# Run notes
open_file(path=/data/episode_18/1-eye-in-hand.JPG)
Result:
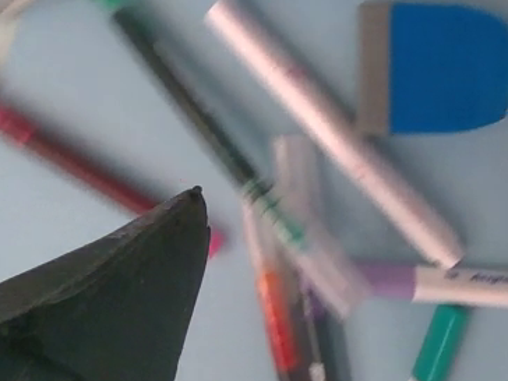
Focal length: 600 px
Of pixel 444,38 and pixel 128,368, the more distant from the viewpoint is pixel 444,38.
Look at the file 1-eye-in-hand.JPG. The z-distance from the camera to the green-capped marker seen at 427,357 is 8.5 inches.
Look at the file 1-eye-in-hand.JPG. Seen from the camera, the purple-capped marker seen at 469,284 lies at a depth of 8.2 inches.
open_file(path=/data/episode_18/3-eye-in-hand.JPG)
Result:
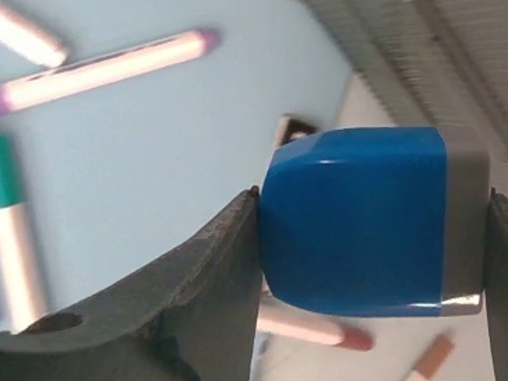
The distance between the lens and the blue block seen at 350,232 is 5.3 inches.
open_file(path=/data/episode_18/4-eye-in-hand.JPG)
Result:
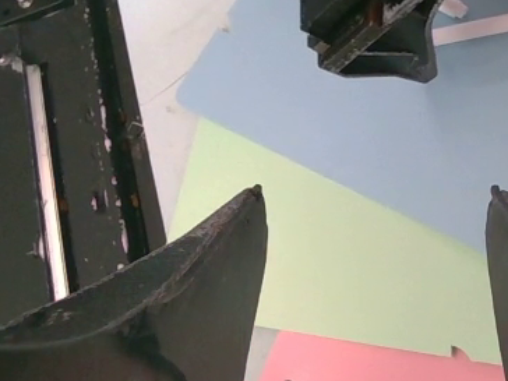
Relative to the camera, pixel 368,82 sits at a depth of 16.7 inches.
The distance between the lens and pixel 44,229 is 19.0 inches.
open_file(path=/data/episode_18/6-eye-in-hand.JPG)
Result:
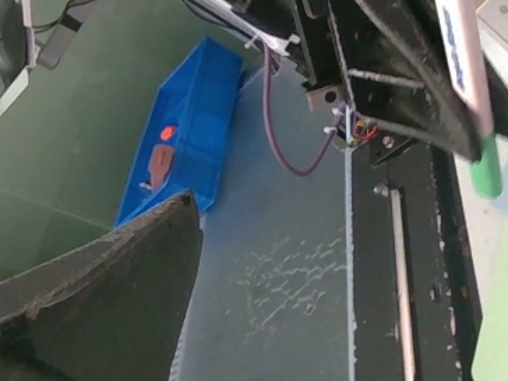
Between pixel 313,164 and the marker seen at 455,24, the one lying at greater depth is pixel 313,164.
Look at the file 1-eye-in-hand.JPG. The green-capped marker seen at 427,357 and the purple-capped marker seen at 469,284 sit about 1.2 inches from each other.
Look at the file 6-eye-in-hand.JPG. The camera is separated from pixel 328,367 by 23.6 inches.
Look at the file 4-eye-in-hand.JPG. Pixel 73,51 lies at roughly 20.4 inches from the camera.
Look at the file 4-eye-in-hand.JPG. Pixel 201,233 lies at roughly 4.6 inches from the camera.
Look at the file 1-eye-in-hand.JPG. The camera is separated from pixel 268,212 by 8.3 inches.
